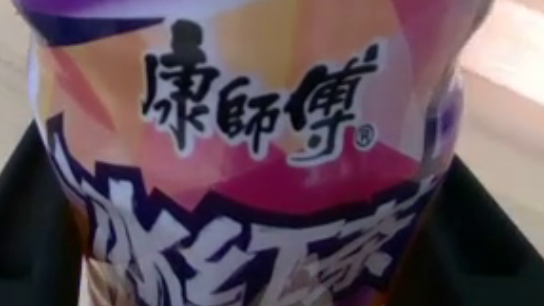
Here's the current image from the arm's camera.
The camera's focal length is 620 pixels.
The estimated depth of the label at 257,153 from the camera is 7 centimeters.
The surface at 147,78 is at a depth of 6 centimeters.
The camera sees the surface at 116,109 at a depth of 7 centimeters.
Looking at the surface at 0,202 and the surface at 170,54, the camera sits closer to the surface at 170,54.
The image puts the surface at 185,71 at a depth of 6 centimeters.
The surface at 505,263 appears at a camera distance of 9 centimeters.
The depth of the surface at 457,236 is 9 centimeters.
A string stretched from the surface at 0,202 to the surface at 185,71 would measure 4 centimeters.
